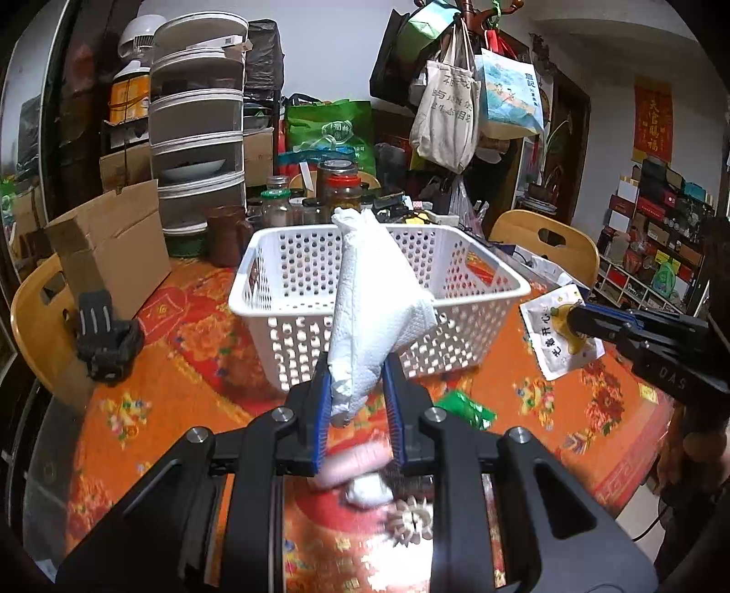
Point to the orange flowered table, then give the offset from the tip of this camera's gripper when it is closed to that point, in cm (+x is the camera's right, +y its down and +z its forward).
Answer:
(151,388), offset (-26.5, 9.4, 14.3)

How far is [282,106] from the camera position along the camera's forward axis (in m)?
1.120

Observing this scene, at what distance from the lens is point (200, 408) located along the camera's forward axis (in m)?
0.269

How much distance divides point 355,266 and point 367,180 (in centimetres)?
111.1

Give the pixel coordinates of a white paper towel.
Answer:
(372,299)

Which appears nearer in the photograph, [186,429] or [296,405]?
[296,405]

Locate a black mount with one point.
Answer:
(107, 340)

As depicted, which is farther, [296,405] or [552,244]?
[552,244]

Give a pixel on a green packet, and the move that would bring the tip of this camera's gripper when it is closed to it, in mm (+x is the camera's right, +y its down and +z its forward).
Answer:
(466, 408), offset (119, 97, 139)

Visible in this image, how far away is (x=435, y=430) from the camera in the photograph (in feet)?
0.228

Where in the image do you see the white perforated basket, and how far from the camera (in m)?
[283,315], 0.225 m

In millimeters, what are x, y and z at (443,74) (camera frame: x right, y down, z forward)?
(309, -765, 754)

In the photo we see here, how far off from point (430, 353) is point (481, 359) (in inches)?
3.66

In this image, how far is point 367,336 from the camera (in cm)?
10.0

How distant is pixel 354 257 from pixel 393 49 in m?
1.082

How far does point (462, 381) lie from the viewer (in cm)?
32.8

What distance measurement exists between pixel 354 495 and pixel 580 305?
9.00 inches

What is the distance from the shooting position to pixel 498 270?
1.045 ft

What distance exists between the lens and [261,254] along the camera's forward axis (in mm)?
371

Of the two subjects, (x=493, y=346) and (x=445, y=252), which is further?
(x=445, y=252)

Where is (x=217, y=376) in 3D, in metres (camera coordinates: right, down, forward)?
(-0.178, 0.112, 0.315)

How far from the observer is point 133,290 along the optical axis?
372 mm
